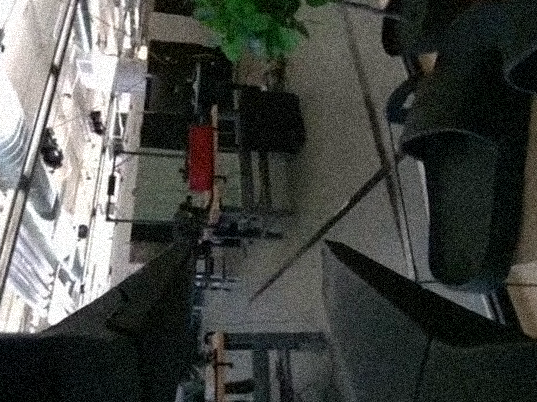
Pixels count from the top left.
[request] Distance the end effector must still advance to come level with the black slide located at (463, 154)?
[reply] 259 mm more.
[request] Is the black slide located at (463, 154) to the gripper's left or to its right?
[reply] right
